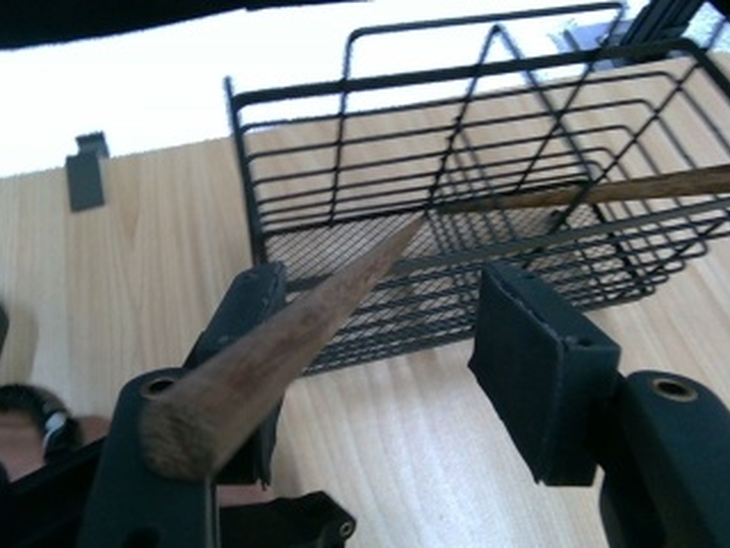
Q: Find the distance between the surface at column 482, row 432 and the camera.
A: 26 cm.
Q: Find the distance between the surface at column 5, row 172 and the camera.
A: 104 cm.
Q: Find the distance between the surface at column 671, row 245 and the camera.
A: 25 cm.
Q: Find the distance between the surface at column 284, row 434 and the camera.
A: 25 cm.
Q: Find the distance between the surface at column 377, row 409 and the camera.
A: 26 cm.
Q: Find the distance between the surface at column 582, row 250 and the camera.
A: 31 cm.
